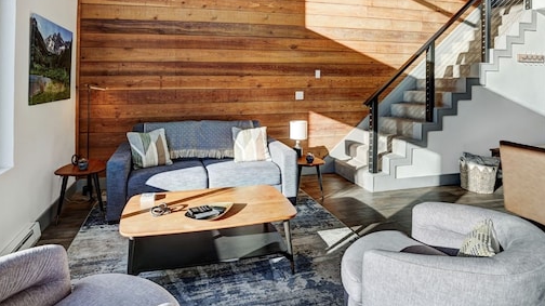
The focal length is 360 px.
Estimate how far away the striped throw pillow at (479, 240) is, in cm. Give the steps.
Opposite edges: (459, 247), (501, 247)
Physical size ≈ 17.4 cm
Apparent size = 501 - 459 = 42 px
Distance = focal length × physical size / apparent size = 360 × 17.4 / 42 = 149.1 cm
